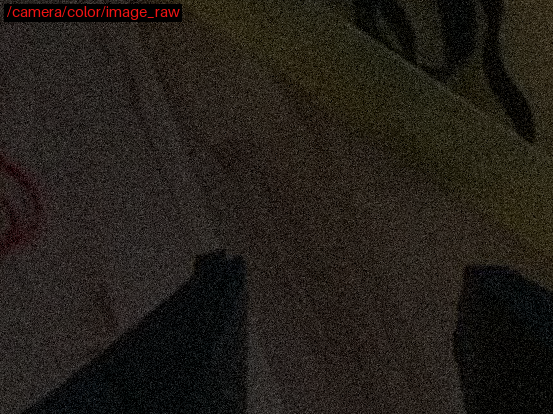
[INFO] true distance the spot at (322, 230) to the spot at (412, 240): 0.035 metres
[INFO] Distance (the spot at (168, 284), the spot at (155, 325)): 0.223 metres
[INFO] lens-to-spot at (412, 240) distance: 0.324 metres
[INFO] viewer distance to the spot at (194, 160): 0.324 metres
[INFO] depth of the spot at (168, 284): 0.306 metres
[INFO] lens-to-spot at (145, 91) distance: 0.331 metres
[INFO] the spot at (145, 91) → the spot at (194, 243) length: 0.066 metres
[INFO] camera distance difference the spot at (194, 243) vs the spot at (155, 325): 0.228 metres
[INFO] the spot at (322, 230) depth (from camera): 0.320 metres
